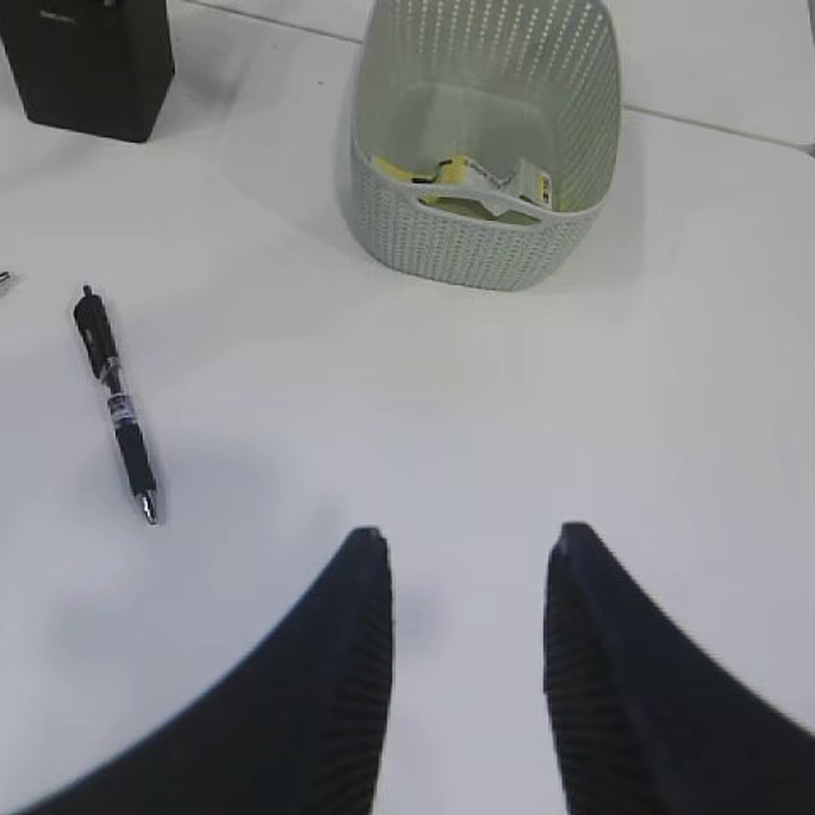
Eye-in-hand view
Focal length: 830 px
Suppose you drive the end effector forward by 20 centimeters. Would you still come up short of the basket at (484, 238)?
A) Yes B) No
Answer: A
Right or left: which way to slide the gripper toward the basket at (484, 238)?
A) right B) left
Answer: A
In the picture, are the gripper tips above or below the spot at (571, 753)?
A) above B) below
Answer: A
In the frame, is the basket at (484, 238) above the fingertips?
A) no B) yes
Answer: B
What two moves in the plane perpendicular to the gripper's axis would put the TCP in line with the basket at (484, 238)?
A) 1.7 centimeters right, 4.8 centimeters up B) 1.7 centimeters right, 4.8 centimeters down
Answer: B
